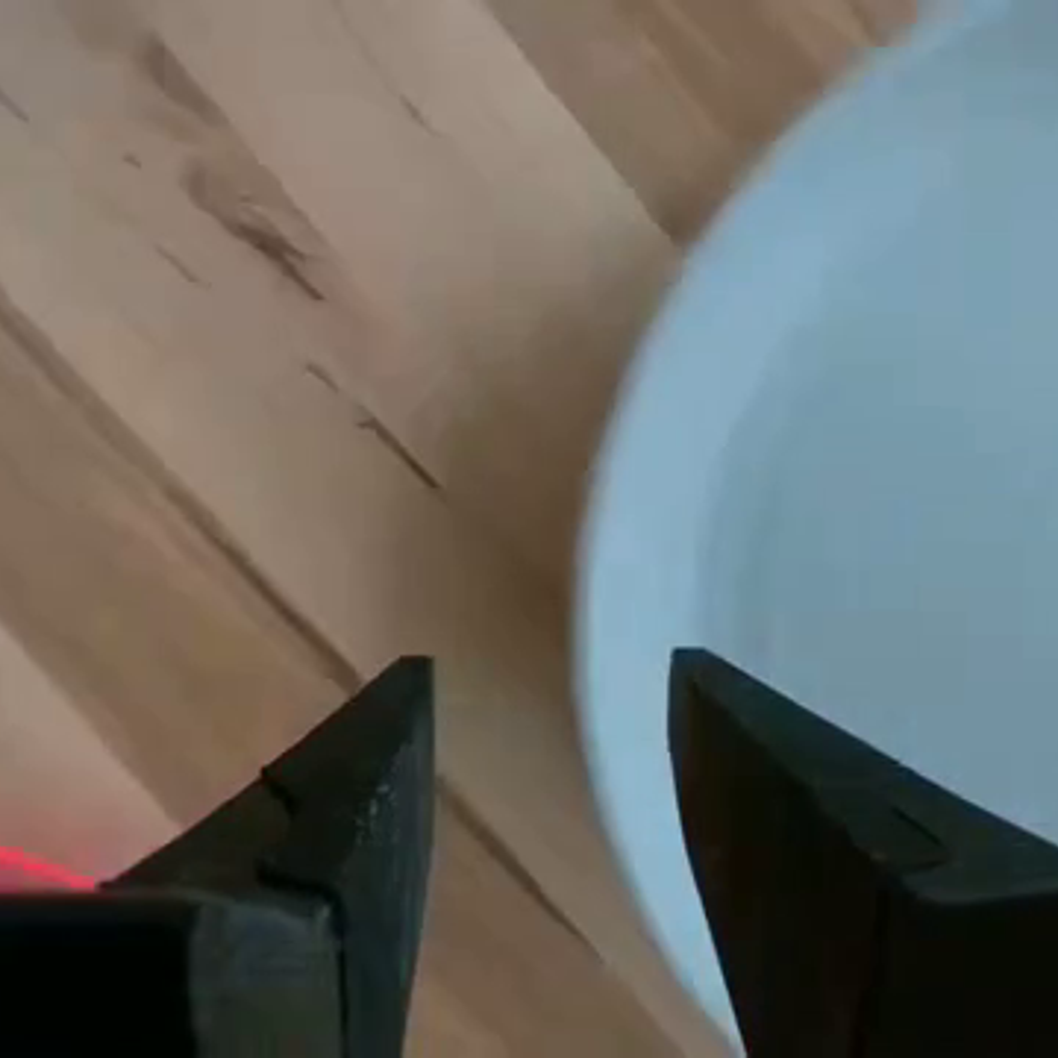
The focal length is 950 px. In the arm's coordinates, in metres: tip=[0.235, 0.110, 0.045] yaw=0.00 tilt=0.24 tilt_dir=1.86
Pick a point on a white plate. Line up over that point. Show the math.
White plate: pixel (1035, 530)
Spot straight below the gripper: (545, 591)
Gap right in the image ≈ 0.087 m
Gap up in the image ≈ 0.011 m
Image right, in the arm's axes = (cos(yaw), sin(yaw)) = (cos(0.00), sin(0.00)) = (1.000, 0.000)
Image up, in the arm's axes = (-sin(yaw), cos(yaw)) = (0.000, 1.000)
Move = gap right × image right + gap up × image up = 0.087 × (1.000, 0.000) + 0.011 × (0.000, 1.000) = (0.087, 0.011) m
New position = tip + move = (0.235, 0.110) + (0.087, 0.011) = (0.322, 0.121) m
Distance to move = √(0.087² + 0.011²) = 0.088 m
Already lined up (within 0.02 m)? 0.088 ≥ 0.02, so no
